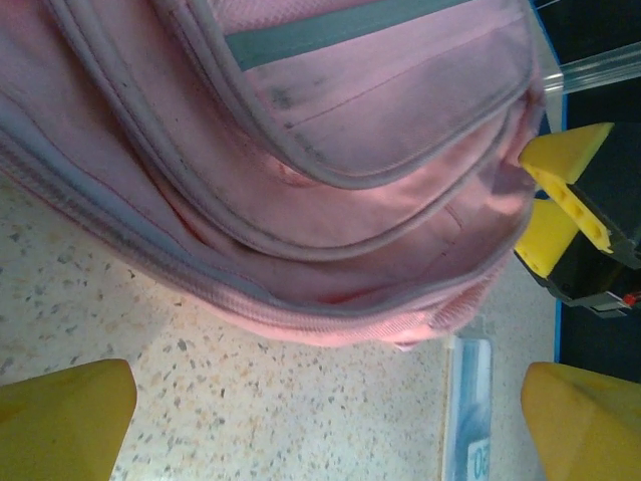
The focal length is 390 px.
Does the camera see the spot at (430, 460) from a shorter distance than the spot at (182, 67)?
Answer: No
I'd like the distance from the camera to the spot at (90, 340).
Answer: Approximately 128 mm
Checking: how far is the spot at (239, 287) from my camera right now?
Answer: Approximately 108 mm
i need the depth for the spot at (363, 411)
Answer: Approximately 233 mm
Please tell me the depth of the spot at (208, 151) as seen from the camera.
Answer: Approximately 112 mm
